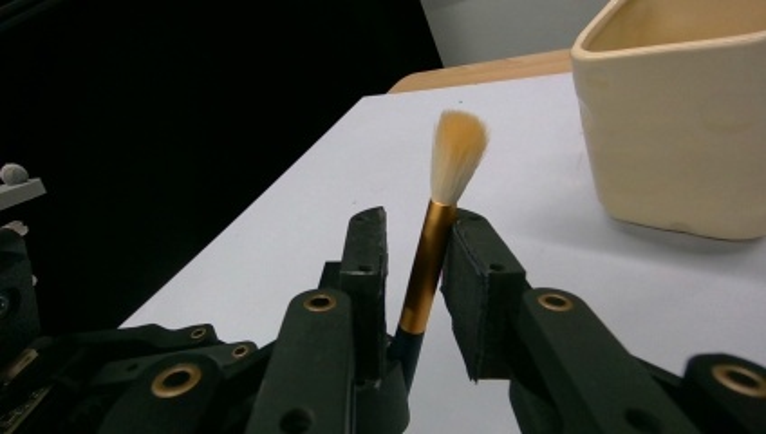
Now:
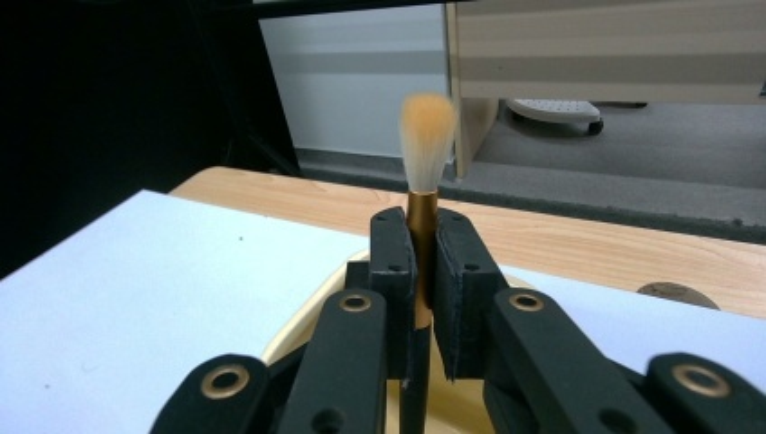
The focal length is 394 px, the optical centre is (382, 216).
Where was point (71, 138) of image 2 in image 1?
[276, 101]
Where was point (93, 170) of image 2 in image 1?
[293, 126]
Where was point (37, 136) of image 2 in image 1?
[255, 103]
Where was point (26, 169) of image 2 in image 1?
[252, 130]
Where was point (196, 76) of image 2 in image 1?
[356, 30]
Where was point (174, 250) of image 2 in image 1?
[407, 122]
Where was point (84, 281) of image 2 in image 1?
[348, 152]
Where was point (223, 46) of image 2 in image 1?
out of view
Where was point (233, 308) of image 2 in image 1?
hidden
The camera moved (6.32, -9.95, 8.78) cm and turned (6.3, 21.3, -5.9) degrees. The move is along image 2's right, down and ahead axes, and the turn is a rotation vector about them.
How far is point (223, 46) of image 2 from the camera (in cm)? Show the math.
In image 1: out of view, so can't triangulate
Depth by eye ~ 131.5 cm
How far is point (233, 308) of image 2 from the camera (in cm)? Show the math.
In image 1: hidden, so can't triangulate
Depth by eye ~ 30.1 cm
